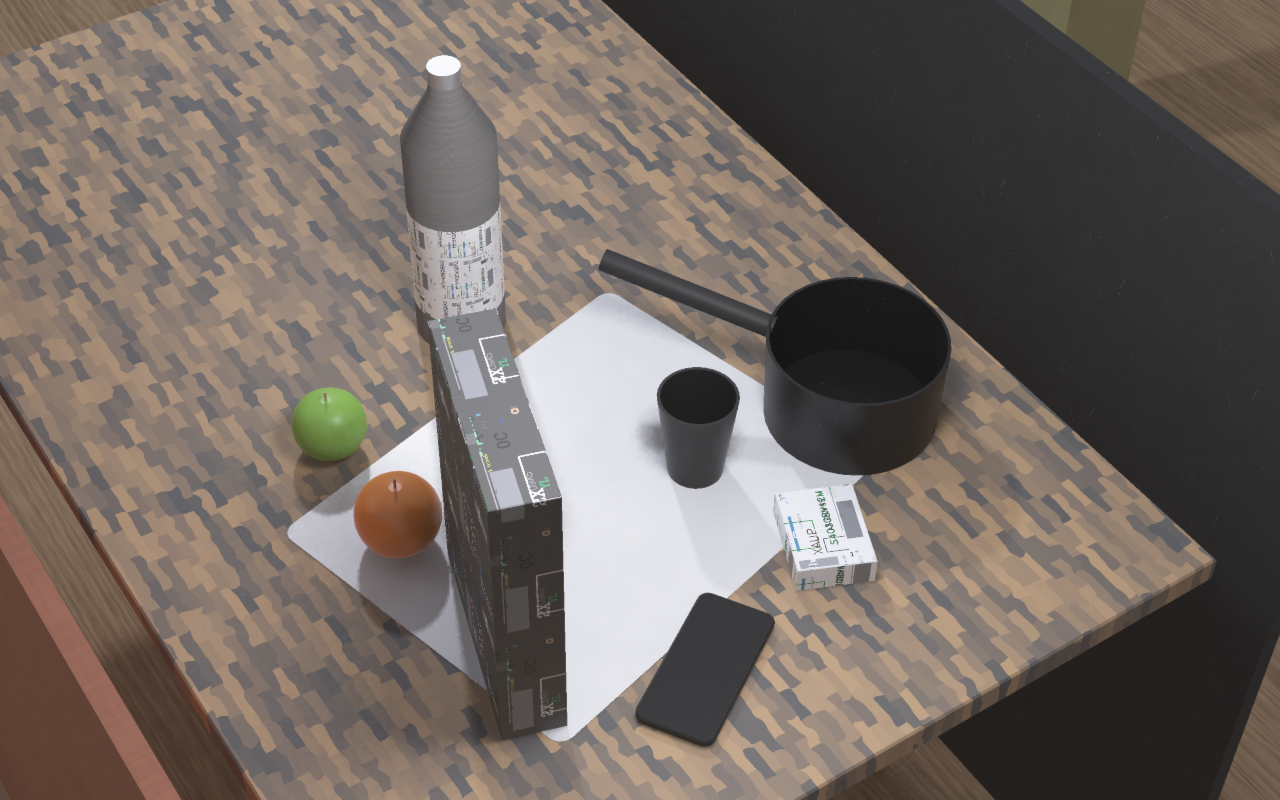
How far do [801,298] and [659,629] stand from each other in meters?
0.36

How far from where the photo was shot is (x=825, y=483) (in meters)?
1.92

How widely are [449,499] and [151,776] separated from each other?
0.40 meters

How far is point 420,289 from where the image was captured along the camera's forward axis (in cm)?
199.6

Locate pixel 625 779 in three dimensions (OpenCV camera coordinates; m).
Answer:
(-0.012, 0.307, 1.691)

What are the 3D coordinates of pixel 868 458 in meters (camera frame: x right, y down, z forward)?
(0.209, 0.053, 1.908)

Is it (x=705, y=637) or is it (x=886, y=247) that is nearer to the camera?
(x=705, y=637)

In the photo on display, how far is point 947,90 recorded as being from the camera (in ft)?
6.95

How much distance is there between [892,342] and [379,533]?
53.9 cm

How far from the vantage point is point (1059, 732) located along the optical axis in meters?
2.44

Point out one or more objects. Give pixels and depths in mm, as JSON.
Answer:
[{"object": "phone", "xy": [705, 669], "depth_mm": 1758}, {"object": "box", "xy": [501, 522], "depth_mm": 1523}]

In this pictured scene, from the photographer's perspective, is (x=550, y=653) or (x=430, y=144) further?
(x=430, y=144)

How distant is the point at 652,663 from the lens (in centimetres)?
177.2

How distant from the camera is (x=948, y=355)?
1.90 m

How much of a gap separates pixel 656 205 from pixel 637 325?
18.5 cm

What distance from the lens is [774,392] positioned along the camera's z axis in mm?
1915

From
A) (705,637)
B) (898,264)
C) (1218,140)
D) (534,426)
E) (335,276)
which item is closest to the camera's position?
(534,426)

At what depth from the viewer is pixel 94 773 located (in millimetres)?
1639
